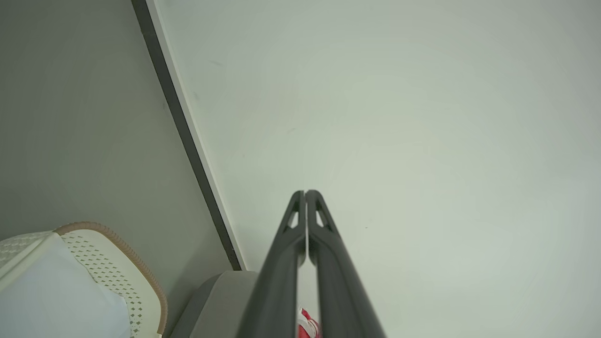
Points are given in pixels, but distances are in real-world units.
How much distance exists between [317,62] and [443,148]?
46.0 centimetres

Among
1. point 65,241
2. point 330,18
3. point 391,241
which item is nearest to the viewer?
point 65,241

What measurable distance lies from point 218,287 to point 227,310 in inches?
3.91

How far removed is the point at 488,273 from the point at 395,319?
48.0 centimetres

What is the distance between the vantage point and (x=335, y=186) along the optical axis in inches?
31.30

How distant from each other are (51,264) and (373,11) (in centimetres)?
82.7

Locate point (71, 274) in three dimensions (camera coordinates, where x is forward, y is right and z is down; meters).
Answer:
(0.369, -0.397, 0.165)

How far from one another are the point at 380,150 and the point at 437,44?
0.31 m

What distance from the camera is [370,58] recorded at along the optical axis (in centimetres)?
60.1

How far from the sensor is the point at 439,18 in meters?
0.54

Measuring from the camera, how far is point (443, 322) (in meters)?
1.10

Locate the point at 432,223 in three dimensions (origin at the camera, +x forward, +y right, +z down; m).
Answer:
(0.824, 0.476, 0.160)

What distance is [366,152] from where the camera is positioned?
72.6 cm

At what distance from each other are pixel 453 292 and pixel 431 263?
225 mm

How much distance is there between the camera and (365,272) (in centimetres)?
97.6

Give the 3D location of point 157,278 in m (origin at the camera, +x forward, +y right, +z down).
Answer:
(0.622, -0.401, 0.277)

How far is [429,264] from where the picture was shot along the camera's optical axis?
91.8 centimetres

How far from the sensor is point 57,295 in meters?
0.34

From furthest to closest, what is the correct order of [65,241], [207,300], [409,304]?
[409,304] > [207,300] > [65,241]

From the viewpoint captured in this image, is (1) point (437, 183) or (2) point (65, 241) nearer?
(2) point (65, 241)

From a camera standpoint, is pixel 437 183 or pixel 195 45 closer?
pixel 195 45

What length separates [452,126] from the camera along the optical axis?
26.02 inches

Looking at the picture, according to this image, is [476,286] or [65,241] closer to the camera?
[65,241]
